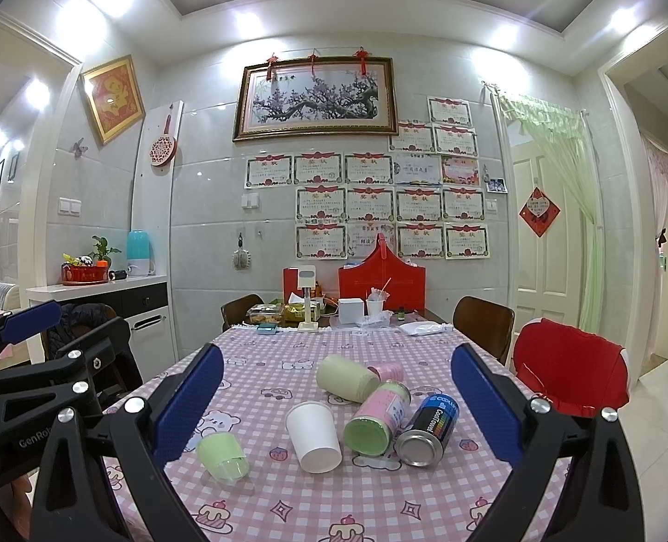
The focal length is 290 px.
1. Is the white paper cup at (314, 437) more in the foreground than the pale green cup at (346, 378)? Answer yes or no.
Yes.
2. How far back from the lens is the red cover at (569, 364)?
0.505 m.
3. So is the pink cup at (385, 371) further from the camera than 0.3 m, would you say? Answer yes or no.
Yes.
